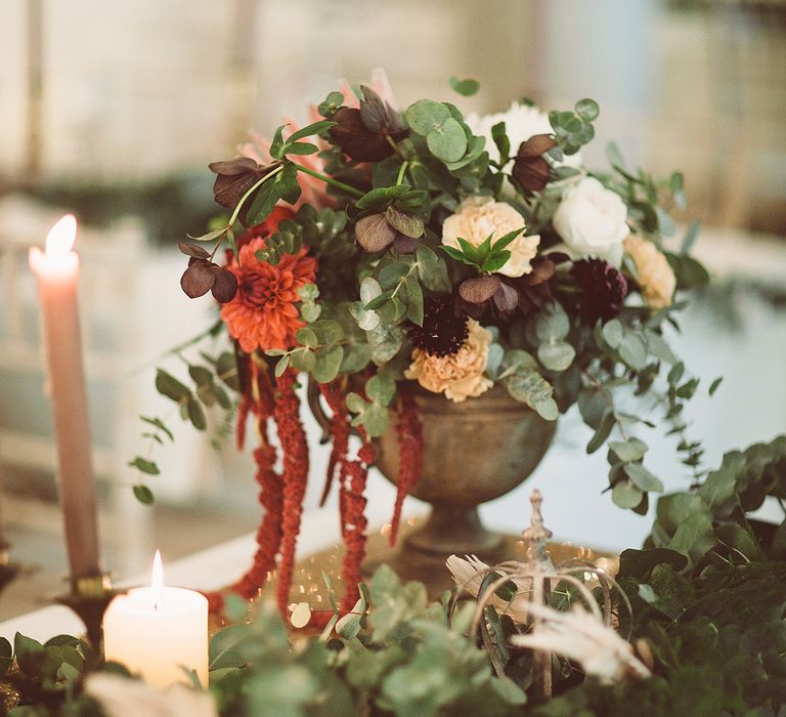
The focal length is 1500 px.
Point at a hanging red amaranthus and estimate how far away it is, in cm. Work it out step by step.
Pixel: (265, 479)
Edges: (253, 596), (255, 363)
Apparent span = √((255 - 253)² + (596 - 363)²) = 233 px
True span ≈ 19.4 cm
Depth = focal length × true span / apparent span = 1500 × 19.4 / 233 = 124.9 cm
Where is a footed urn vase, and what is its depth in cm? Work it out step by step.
Pixel: (464, 475)
Edges: (419, 580), (500, 387)
Apparent span = √((500 - 419)² + (580 - 387)²) = 209 px
True span ≈ 17.3 cm
Depth = focal length × true span / apparent span = 1500 × 17.3 / 209 = 124.2 cm
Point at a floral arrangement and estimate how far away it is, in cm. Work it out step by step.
Pixel: (431, 293)
Edges: (157, 375), (693, 236)
Apparent span = √((693 - 157)² + (375 - 236)²) = 554 px
True span ≈ 43.5 cm
Depth = focal length × true span / apparent span = 1500 × 43.5 / 554 = 117.8 cm
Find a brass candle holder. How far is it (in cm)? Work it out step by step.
Pixel: (91, 607)
Edges: (88, 575), (95, 665)
Apparent span = √((95 - 88)² + (665 - 575)²) = 90 px
True span ≈ 6.7 cm
Depth = focal length × true span / apparent span = 1500 × 6.7 / 90 = 111.7 cm
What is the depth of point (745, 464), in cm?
118.6
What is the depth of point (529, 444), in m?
1.24
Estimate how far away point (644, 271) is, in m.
1.24
